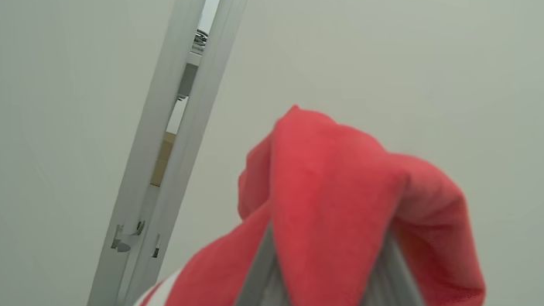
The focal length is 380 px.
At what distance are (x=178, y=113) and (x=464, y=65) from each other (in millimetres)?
477

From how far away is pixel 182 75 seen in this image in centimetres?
54.4

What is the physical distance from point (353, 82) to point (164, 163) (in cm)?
30.7

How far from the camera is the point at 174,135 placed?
558 mm

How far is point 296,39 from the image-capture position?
1.815 ft

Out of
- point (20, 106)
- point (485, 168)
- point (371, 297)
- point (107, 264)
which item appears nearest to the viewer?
point (371, 297)

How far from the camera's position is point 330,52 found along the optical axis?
565 millimetres

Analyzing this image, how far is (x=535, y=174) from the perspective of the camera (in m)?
0.686

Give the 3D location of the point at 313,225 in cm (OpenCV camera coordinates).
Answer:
(0.8, 1.4, 7.2)

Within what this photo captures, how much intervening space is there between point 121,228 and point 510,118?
0.674 m

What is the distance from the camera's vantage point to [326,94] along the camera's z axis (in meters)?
0.578

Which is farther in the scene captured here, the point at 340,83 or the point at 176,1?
the point at 340,83

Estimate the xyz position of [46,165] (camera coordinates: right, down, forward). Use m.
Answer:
(-0.294, 0.015, 0.530)

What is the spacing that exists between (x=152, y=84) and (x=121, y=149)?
0.319 feet

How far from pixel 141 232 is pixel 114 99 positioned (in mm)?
191

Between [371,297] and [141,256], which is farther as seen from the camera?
[141,256]

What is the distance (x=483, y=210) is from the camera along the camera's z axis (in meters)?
0.676

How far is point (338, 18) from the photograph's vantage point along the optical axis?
1.829ft

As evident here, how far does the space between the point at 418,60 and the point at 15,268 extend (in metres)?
0.657

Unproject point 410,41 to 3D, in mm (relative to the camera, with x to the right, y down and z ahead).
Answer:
(225, -181, 585)

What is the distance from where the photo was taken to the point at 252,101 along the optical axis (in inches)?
22.06

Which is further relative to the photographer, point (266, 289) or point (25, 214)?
point (25, 214)

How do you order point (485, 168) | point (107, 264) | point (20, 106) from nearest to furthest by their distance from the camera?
point (20, 106) → point (107, 264) → point (485, 168)
